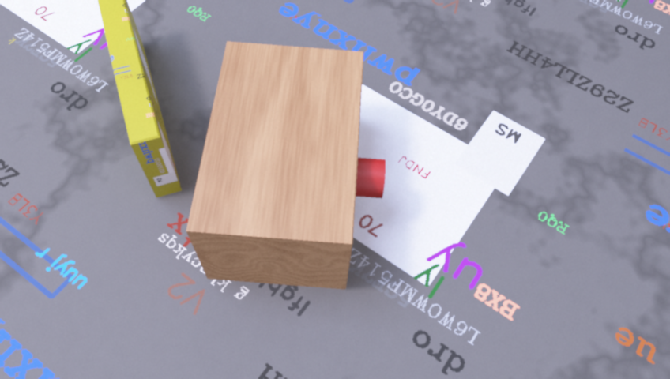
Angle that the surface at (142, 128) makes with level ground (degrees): 0
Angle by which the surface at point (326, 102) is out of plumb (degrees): 90
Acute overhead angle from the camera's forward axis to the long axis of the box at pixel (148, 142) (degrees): 23
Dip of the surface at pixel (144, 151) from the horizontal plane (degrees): 90
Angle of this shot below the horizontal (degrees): 61
